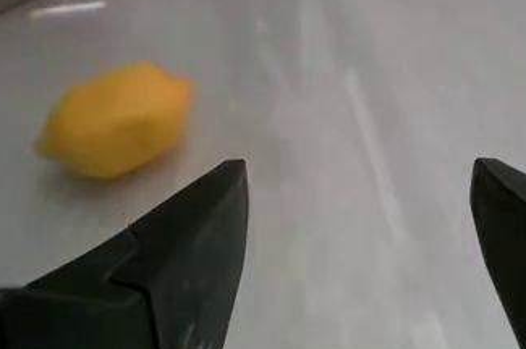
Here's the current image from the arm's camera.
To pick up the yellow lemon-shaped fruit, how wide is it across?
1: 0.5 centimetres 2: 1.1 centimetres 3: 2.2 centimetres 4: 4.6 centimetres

4

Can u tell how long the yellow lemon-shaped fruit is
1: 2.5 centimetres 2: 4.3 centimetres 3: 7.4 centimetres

3

